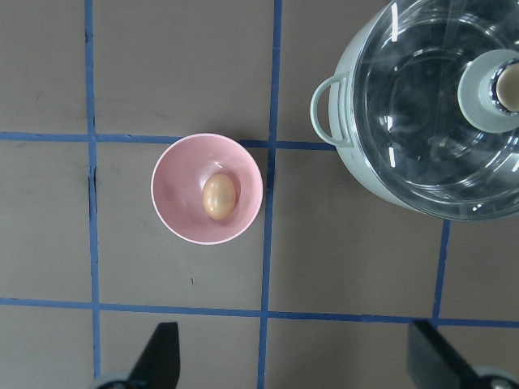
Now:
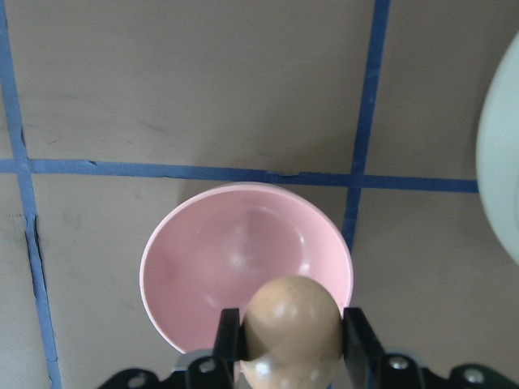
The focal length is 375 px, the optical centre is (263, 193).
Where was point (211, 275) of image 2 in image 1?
[191, 199]
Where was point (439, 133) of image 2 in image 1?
hidden
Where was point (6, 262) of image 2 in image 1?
[76, 195]
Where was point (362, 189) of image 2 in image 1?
[276, 149]
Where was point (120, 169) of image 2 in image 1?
[143, 139]
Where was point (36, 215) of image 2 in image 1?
[95, 166]
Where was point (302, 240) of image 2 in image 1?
[241, 176]
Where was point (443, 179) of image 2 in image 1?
[320, 143]
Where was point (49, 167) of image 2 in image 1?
[105, 138]
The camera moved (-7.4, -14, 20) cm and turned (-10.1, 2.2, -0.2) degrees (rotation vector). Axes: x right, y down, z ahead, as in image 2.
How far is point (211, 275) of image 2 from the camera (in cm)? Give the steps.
In image 1: (191, 199)
Lens distortion: small
Without the rotation = (191, 199) rotated by (10.1, -2.2, 0.2) degrees = (175, 132)
Parallax in y = 132 − 275 = -143 px
Pixels from centre = 132 − 193 = -61 px
Depth = (focal length × move down − pixels from centre × move ahead) ÷ parallax = (375 × (-14) − (-61) × 20) ÷ (-143) = (-5250 − (-1220)) ÷ (-143) = -4030 ÷ (-143) = 28.2 cm
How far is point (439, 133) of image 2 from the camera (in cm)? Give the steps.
In image 1: hidden, so can't triangulate
Depth by eye ≈ 25.9 cm
